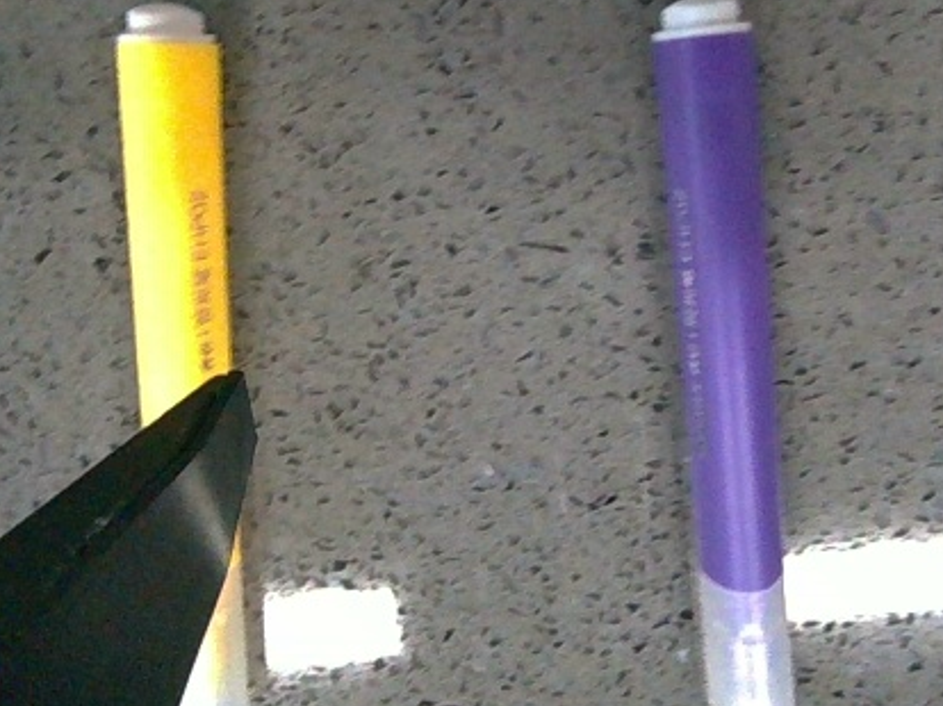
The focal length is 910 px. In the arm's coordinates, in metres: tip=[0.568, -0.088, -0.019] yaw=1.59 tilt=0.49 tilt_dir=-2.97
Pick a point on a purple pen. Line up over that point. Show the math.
Purple pen: at (718, 342)
Where the gripper would land: (599, 333)
Offset right in the image ≈ 0.018 m
Offset up in the image ≈ 0.001 m
Image right, in the arm's axes = (cos(yaw), sin(yaw)) = (cos(1.59), sin(1.59)) = (-0.019, 1.000)
Image up, in the arm's axes = (-sin(yaw), cos(yaw)) = (-1.000, -0.019)
Move = offset right × image right + offset up × image up = 0.018 × (-0.019, 1.000) + 0.001 × (-1.000, -0.019) = (-0.001, 0.018) m
New position = tip + move = (0.568, -0.088) + (-0.001, 0.018) = (0.567, -0.070) m
Distance to move = √((-0.001)² + 0.018²) = 0.018 m
Lined up already (within 0.02 m)? 0.018 < 0.02, so yes
